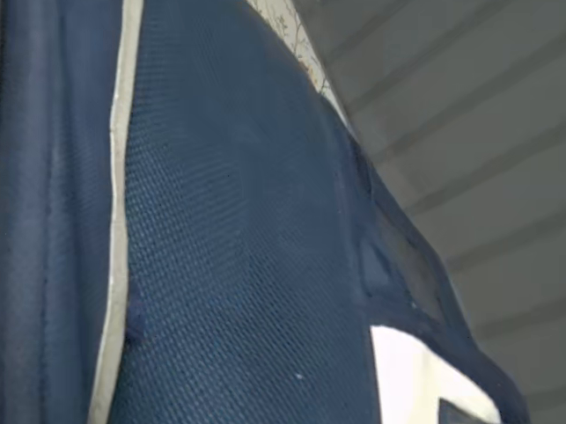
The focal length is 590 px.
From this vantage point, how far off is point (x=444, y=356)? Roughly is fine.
Around 24 cm.
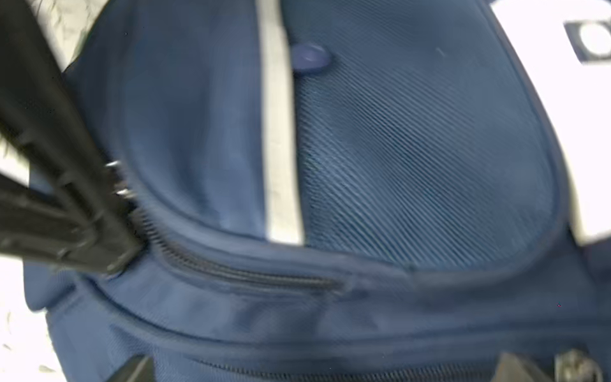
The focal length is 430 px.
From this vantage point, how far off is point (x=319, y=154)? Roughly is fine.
Around 15 cm.
